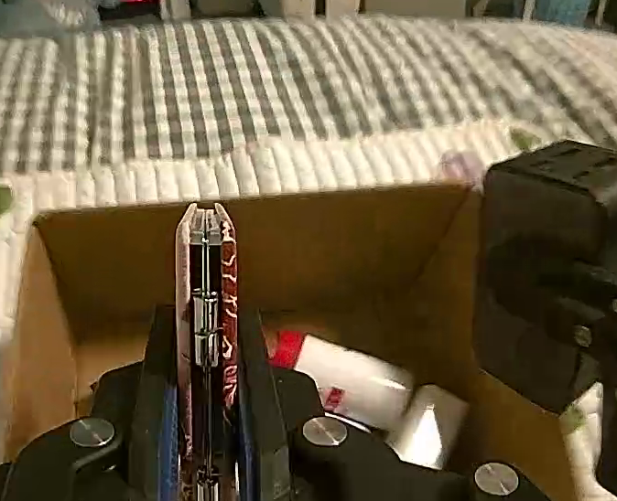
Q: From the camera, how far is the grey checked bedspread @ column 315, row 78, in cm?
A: 46.7 centimeters.
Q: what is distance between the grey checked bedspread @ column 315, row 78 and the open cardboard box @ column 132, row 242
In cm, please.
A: 27.1 centimeters.
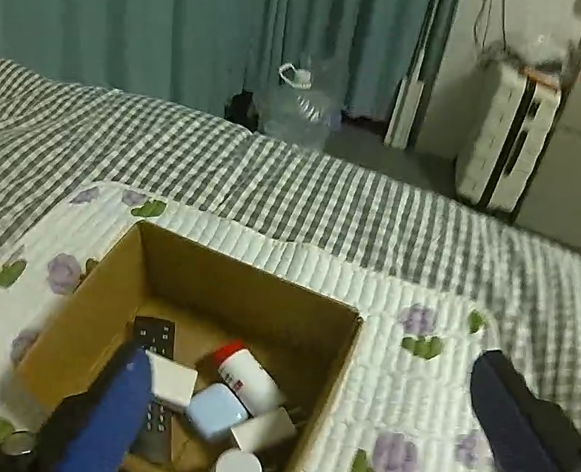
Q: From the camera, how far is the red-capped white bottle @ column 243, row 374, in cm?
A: 39.9 centimeters.
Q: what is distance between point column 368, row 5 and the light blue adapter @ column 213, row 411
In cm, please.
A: 207.7 centimeters.
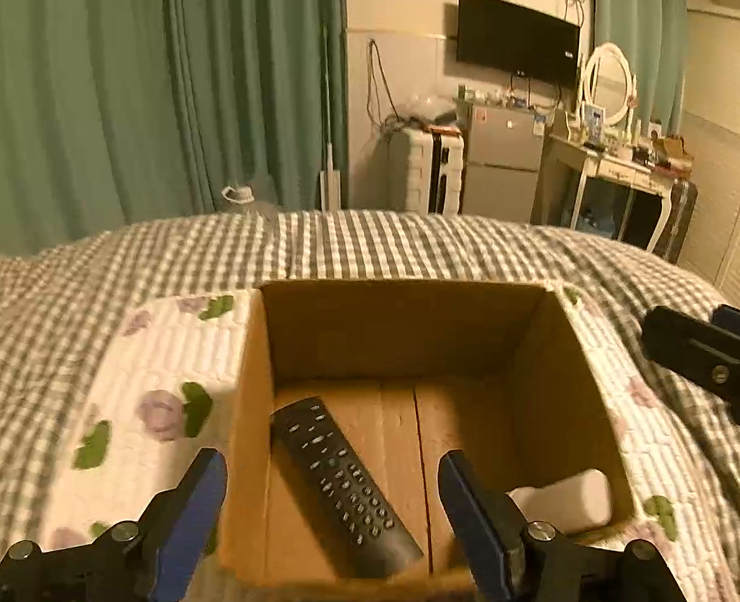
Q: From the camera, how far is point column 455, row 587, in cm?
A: 13.6 centimeters.
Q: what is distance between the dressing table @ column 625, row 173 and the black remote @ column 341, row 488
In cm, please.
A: 213.7 centimeters.
